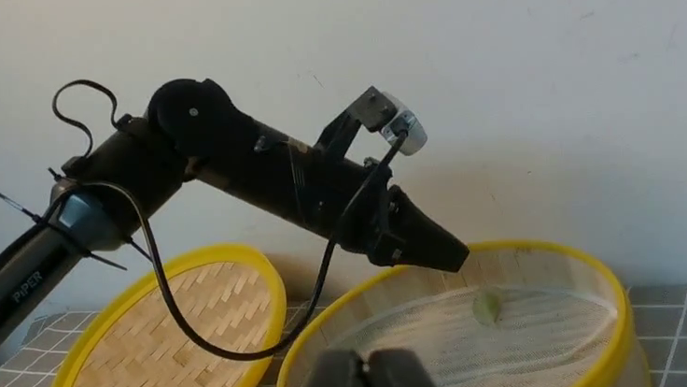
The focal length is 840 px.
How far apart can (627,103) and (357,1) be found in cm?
22.1

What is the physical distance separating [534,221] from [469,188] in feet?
0.20

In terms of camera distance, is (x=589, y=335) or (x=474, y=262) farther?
(x=474, y=262)

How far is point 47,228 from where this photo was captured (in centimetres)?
52.0

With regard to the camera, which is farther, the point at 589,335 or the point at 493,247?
the point at 493,247

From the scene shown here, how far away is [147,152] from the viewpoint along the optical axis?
53.9 cm

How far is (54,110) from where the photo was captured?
89.6cm

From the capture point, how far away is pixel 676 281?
677mm

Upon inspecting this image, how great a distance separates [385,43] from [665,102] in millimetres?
217

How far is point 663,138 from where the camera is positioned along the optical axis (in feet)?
2.03

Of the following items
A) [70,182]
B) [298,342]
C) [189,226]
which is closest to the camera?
[70,182]

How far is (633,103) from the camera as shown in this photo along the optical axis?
2.021 feet

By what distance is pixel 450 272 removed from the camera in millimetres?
667

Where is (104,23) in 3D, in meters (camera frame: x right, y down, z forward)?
(-0.229, -0.162, 0.811)

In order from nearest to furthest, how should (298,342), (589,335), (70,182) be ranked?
(70,182) → (589,335) → (298,342)

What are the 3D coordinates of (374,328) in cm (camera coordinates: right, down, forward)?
(2.7, 11.6, 72.6)

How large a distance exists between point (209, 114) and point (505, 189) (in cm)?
27.4

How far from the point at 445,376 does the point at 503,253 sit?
0.12m

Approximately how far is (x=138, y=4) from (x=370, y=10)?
0.24m

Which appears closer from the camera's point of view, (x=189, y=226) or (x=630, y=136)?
(x=630, y=136)

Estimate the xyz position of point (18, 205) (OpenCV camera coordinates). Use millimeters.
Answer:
(-393, 14, 1024)

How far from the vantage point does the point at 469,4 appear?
63.2 cm

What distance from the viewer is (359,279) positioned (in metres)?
0.84
